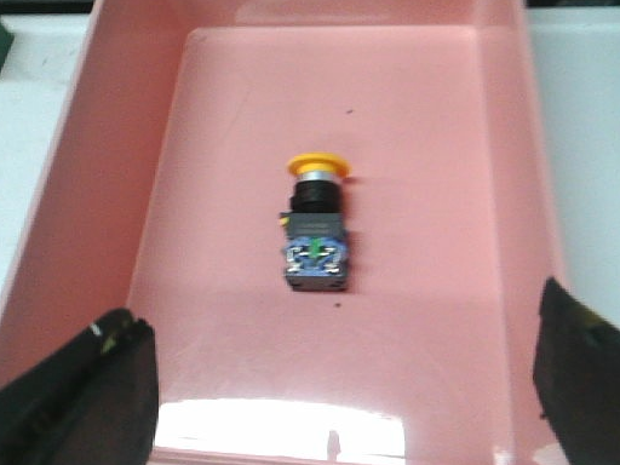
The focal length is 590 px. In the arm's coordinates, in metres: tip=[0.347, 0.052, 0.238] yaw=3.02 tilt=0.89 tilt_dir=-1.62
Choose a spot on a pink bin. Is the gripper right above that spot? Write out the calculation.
Pink bin: at (515, 67)
Spot straight below the gripper: (387, 461)
Error right in the image ≈ 0.082 m
Error up in the image ≈ 0.181 m
Image right, in the arm's axes = (cos(yaw), sin(yaw)) = (cos(3.02), sin(3.02)) = (-0.993, 0.121)
Image up, in the arm's axes = (-sin(yaw), cos(yaw)) = (-0.121, -0.993)
Move = error right × image right + error up × image up = 0.082 × (-0.993, 0.121) + 0.181 × (-0.121, -0.993) = (-0.103, -0.170) m
Target = tip + move = (0.347, 0.052) + (-0.103, -0.170) = (0.244, -0.118) m
Distance to move = √((-0.103)² + (-0.170)²) = 0.199 m
Lined up (within 0.02 m)? 0.199 ≥ 0.02, so no
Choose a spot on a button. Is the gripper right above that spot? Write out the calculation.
Button: at (315, 228)
Spot straight below the gripper: (387, 461)
Error right in the image ≈ -0.032 m
Error up in the image ≈ 0.115 m
Image right, in the arm's axes = (cos(yaw), sin(yaw)) = (cos(3.02), sin(3.02)) = (-0.993, 0.121)
Image up, in the arm's axes = (-sin(yaw), cos(yaw)) = (-0.121, -0.993)
Move = error right × image right + error up × image up = -0.032 × (-0.993, 0.121) + 0.115 × (-0.121, -0.993) = (0.018, -0.118) m
Target = tip + move = (0.347, 0.052) + (0.018, -0.118) = (0.365, -0.066) m
Distance to move = √(0.018² + (-0.118)²) = 0.119 m
Lined up (within 0.02 m)? 0.119 ≥ 0.02, so no
